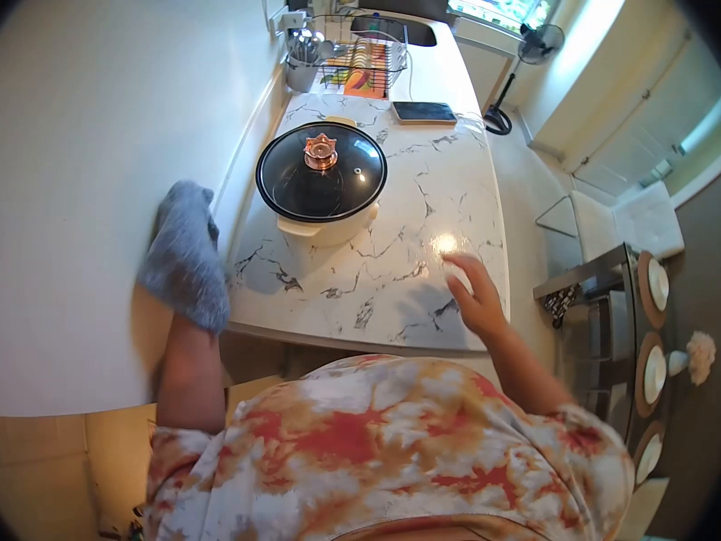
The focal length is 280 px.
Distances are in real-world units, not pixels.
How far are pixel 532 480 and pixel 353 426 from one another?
15.8 centimetres

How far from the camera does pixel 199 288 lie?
0.947 feet

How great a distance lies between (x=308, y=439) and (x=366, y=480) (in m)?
0.064

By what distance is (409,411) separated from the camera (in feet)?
0.746

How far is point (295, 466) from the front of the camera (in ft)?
0.568

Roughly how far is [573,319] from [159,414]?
211.8 cm

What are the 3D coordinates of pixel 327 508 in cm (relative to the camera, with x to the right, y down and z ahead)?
(-2.0, 16.3, 13.7)

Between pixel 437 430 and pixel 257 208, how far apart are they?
47.0cm

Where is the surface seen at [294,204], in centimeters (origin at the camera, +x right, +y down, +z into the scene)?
(-11.0, -11.1, 44.9)

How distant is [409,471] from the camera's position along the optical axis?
0.165 metres

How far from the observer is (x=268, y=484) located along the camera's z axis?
15.5 centimetres

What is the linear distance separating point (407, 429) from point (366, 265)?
0.320m

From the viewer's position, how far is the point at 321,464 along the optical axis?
17.7 centimetres

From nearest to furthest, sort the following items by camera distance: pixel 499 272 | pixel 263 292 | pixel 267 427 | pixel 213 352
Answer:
1. pixel 267 427
2. pixel 213 352
3. pixel 263 292
4. pixel 499 272

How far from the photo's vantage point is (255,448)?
188 mm

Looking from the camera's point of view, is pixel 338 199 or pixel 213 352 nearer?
pixel 213 352

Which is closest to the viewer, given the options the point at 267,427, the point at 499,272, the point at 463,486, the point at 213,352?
the point at 463,486

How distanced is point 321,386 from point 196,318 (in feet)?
0.561

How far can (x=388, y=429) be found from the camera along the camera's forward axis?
205mm

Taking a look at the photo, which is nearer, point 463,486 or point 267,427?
point 463,486

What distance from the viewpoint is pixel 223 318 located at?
322 millimetres

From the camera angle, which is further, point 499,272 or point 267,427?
point 499,272

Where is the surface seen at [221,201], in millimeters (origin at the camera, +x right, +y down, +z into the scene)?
(-250, -126, 446)
